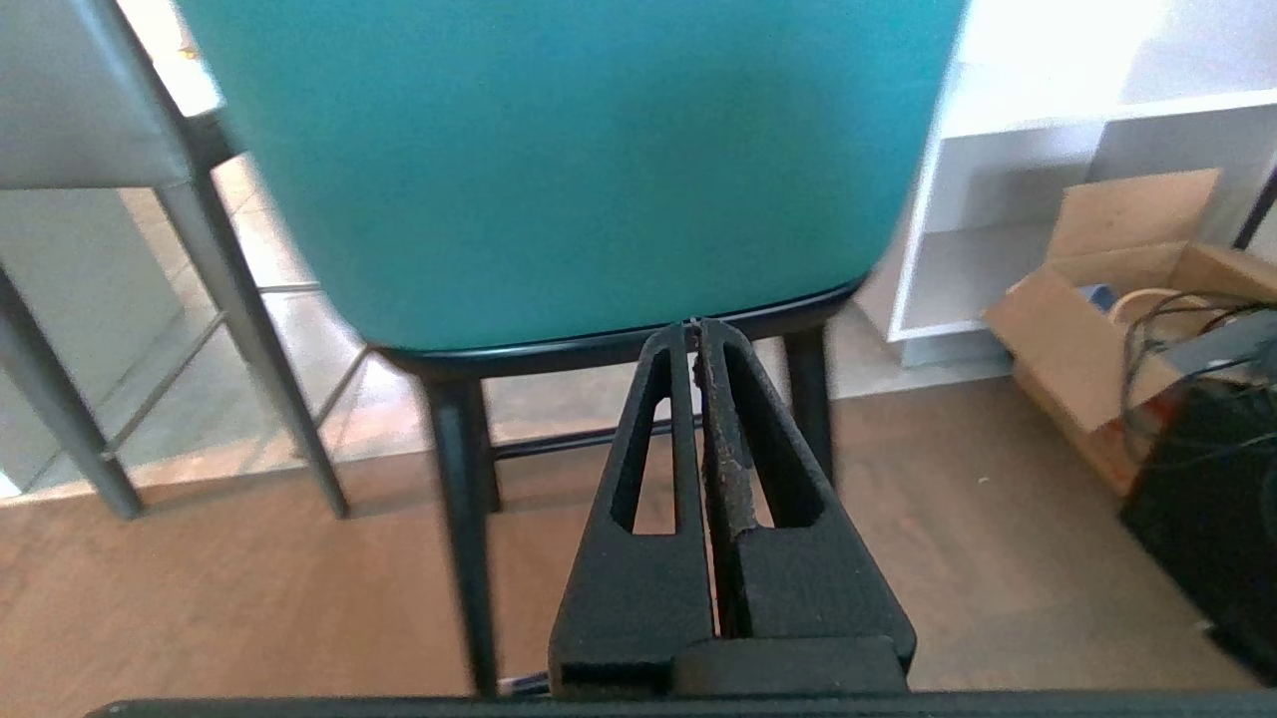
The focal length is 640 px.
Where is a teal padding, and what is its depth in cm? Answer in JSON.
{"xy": [565, 168], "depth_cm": 28.4}
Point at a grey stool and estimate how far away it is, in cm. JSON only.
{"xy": [95, 128], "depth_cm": 63.0}
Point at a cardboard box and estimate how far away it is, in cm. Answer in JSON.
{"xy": [1123, 237], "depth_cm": 98.9}
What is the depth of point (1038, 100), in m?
0.936
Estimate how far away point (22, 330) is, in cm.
81.3
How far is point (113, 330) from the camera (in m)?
1.278
